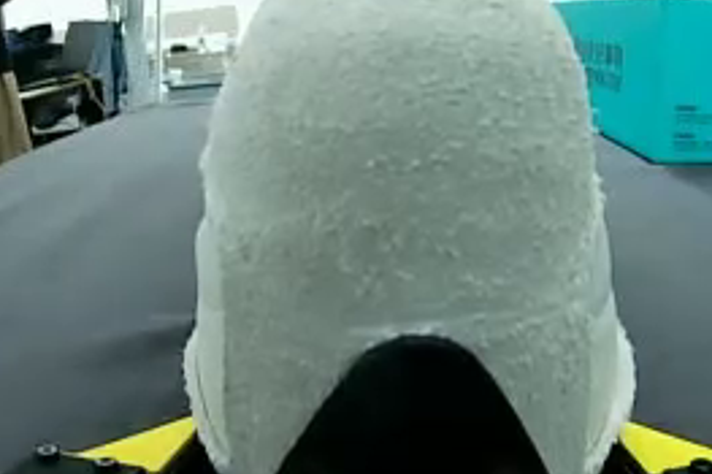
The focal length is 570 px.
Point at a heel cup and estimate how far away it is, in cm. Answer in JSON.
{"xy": [407, 204], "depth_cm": 7.1}
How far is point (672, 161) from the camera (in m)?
0.431
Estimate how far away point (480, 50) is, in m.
0.070
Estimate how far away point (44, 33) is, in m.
3.933
